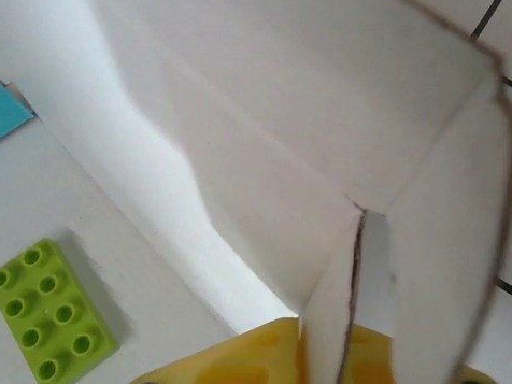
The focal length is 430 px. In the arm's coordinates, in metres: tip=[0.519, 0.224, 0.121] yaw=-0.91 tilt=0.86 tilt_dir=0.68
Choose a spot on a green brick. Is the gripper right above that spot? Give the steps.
Green brick: pixel (59, 331)
Going straight down, the gripper lands at: (312, 351)
Offset right in the image ≈ -0.113 m
Offset up in the image ≈ 0.009 m
Image right, in the arm's axes = (cos(yaw), sin(yaw)) = (cos(-0.91), sin(-0.91)) = (0.614, -0.790)
Image up, in the arm's axes = (-sin(yaw), cos(yaw)) = (0.790, 0.614)
Move = offset right · image right + offset up · image up = -0.113 · (0.614, -0.790) + 0.009 · (0.790, 0.614) = (-0.062, 0.095) m
Goal = tip + move = (0.519, 0.224) + (-0.062, 0.095) = (0.457, 0.319) m
Distance to move = √((-0.062)² + 0.095²) = 0.113 m
Lined up (within 0.02 m)? 0.113 ≥ 0.02, so no
